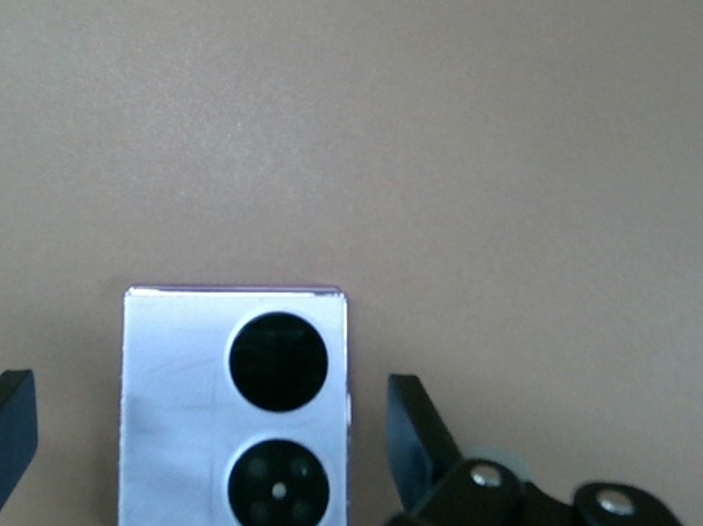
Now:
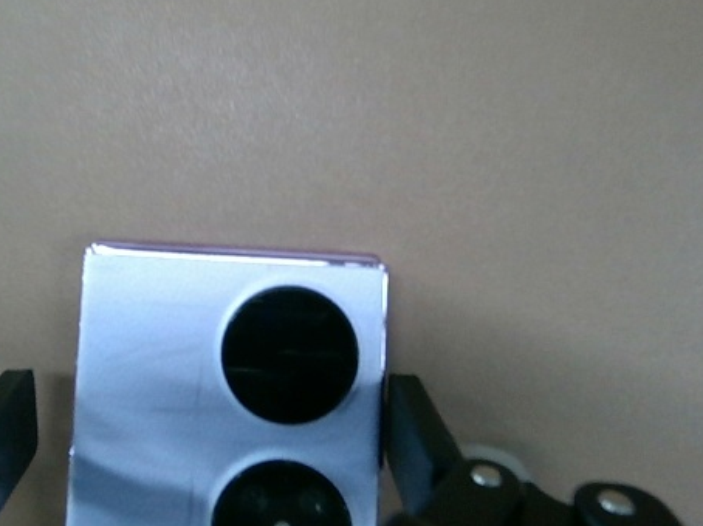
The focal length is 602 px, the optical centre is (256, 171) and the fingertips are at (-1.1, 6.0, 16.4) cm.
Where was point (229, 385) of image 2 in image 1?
[236, 386]
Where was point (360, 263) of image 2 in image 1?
[326, 293]
